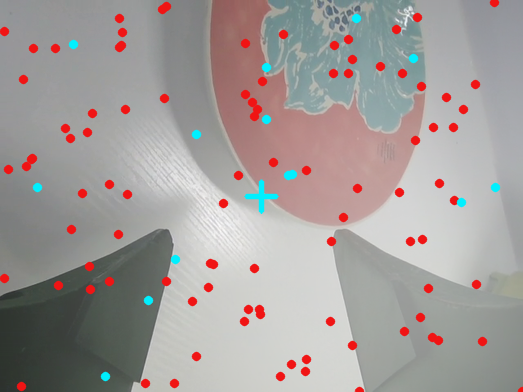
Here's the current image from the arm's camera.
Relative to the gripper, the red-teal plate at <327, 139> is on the right.
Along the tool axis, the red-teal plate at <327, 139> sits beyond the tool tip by 9.4 centimeters.
